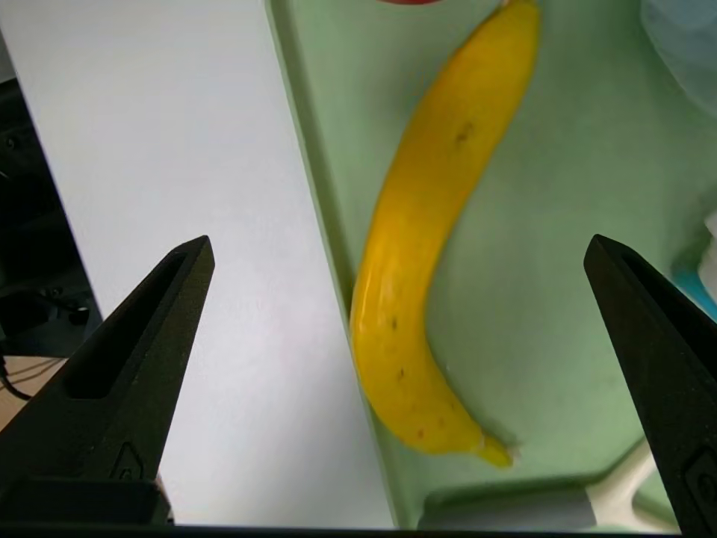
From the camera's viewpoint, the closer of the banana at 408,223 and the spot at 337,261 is the banana at 408,223.
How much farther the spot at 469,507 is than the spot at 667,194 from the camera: 4.7 centimeters.
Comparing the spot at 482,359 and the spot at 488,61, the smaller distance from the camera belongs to the spot at 488,61.
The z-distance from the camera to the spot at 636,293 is 9.5 centimeters.
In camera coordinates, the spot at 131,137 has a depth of 23.5 centimeters.
